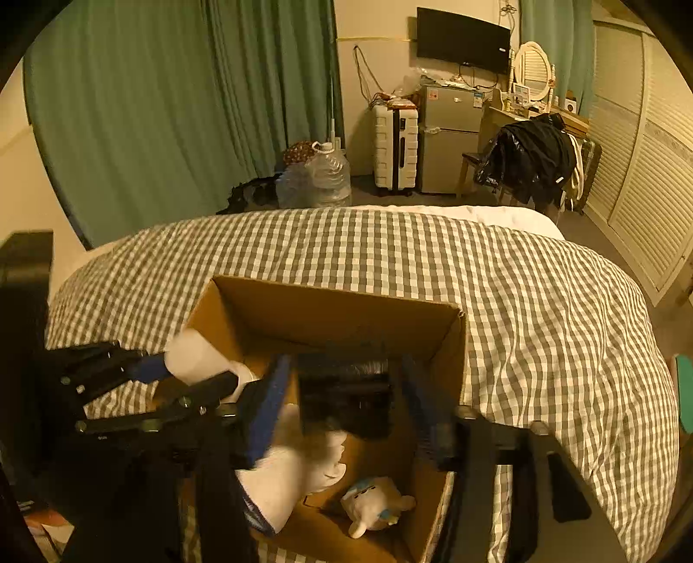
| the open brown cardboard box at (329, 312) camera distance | 9 inches |
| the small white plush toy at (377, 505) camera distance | 6 inches |
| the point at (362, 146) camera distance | 74 inches |
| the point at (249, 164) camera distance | 77 inches |
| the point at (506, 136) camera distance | 33 inches |
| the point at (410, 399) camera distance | 4 inches |
